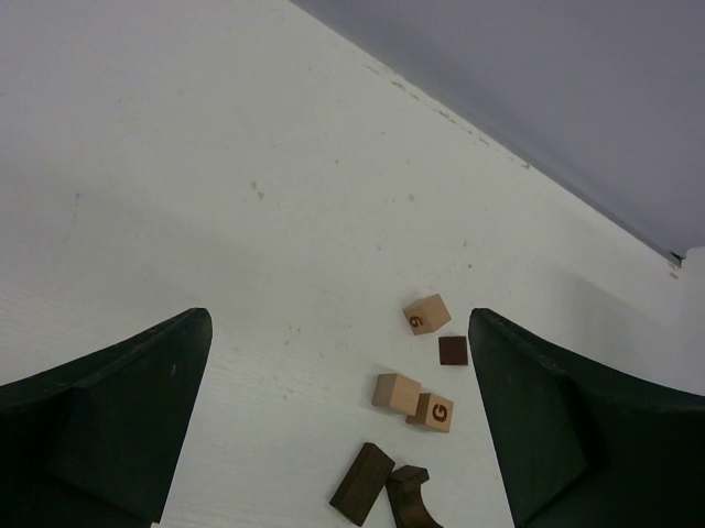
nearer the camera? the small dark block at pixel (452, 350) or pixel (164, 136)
Pixel (164, 136)

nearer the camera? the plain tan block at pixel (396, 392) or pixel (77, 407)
Pixel (77, 407)

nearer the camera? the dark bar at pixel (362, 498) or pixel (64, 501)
Pixel (64, 501)

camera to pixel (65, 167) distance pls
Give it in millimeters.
321 millimeters

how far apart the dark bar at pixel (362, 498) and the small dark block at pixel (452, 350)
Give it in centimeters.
17.3 centimeters

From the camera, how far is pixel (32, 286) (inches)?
11.5 inches

